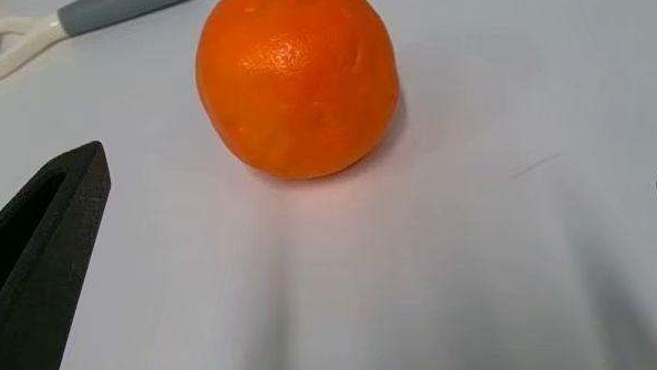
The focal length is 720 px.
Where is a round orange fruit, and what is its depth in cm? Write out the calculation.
Location: (296, 71)
Edge pixels: (210, 118), (386, 30)
Size in pixels = sqrt((386 - 210)^2 + (118 - 30)^2) = 197 px
Physical size: about 6.8 cm
Depth = focal length * physical size / size in pixels = 720 * 6.8 / 197 = 24.9 cm
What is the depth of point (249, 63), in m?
0.23
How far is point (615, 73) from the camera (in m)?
0.29
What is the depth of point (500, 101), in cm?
28.8
